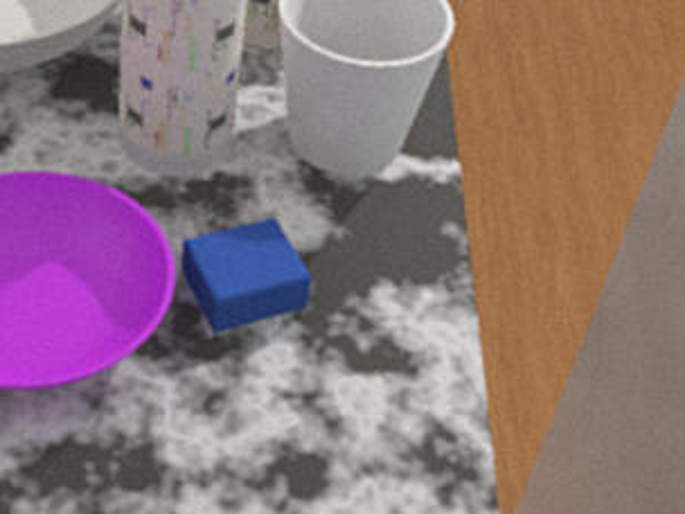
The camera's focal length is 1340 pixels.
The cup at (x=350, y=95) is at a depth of 67.8 centimetres.
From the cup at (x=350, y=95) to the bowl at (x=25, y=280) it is 18.5 centimetres.
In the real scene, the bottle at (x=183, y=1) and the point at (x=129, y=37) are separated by 4.5 centimetres, point to point.
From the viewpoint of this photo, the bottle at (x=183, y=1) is 62.9 centimetres away.
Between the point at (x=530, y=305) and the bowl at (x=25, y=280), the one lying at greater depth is the point at (x=530, y=305).
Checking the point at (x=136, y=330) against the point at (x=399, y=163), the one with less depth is the point at (x=136, y=330).
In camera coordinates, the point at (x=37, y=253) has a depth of 65.6 centimetres.
